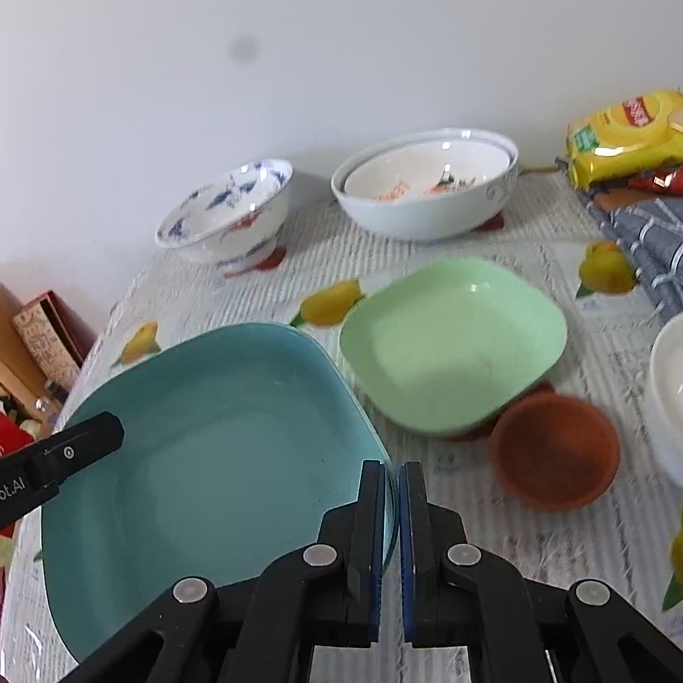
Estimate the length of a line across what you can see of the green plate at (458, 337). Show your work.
Actual size ≈ 14.5 cm
Edge pixels: (366, 393), (538, 291)
Size in the image = √((538 − 366)² + (393 − 291)²) = 200 px
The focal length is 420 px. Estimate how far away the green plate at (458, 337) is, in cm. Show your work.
Distance from the camera = focal length × actual size / size in the image = 420 × 14.5 / 200 = 30.4 cm
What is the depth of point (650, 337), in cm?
27.0
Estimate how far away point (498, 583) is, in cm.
6.5
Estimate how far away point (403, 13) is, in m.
0.348
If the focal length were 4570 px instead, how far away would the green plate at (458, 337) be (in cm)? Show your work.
Distance from the camera = focal length × actual size / size in the image = 4570 × 14.5 / 200 = 331.3 cm
